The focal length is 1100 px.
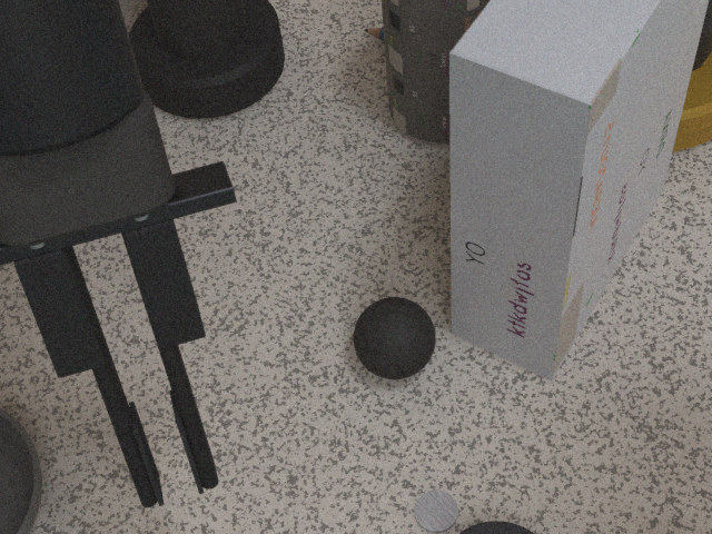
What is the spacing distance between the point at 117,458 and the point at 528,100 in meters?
0.29

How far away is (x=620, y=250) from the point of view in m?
0.59

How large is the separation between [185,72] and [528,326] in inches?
10.83

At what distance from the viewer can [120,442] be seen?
406 mm

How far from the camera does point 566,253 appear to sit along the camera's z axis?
479 mm

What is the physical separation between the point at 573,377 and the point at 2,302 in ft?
1.06

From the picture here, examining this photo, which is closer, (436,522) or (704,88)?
(436,522)

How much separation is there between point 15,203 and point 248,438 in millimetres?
256

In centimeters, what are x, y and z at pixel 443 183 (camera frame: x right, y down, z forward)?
(5.2, -5.0, 65.4)

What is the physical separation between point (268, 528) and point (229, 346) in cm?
10.8

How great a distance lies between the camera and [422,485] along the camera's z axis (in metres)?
0.54

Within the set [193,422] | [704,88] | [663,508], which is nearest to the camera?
[193,422]

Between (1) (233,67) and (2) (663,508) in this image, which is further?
(1) (233,67)

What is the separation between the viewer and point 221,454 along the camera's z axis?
1.844ft

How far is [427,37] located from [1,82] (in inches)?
12.91

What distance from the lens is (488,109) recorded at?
436 millimetres

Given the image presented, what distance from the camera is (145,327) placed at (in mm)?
610

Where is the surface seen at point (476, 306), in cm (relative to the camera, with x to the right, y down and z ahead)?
(6.1, 2.0, 55.6)

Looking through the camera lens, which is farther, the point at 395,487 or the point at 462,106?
the point at 395,487

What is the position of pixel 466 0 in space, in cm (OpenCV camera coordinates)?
(5.8, -14.0, 57.8)

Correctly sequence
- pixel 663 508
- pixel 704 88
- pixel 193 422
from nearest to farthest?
pixel 193 422
pixel 663 508
pixel 704 88

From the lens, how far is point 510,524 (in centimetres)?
50.4

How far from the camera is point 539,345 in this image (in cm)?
55.1
